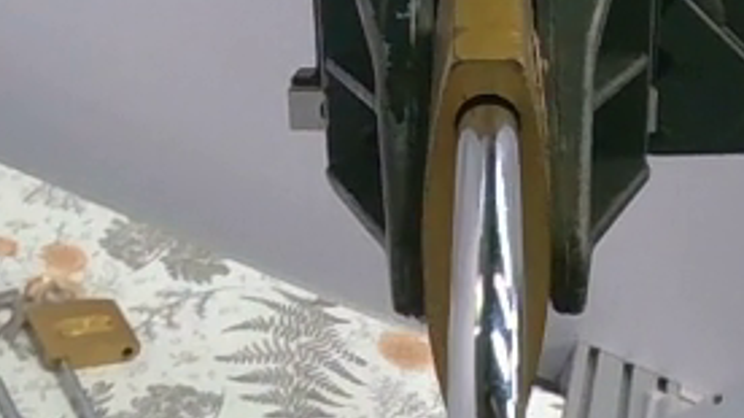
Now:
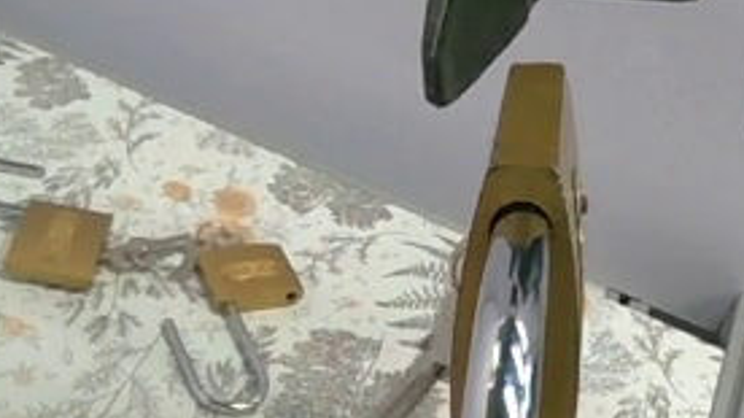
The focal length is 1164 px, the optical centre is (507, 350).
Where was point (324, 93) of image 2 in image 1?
[157, 147]
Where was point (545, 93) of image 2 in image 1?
moved
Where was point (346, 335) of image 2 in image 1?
[186, 390]
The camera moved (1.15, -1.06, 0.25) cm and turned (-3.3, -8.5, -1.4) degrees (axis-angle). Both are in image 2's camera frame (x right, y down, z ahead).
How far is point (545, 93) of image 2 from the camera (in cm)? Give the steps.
In image 1: it moved, so can't triangulate
Depth ≈ 17.3 cm
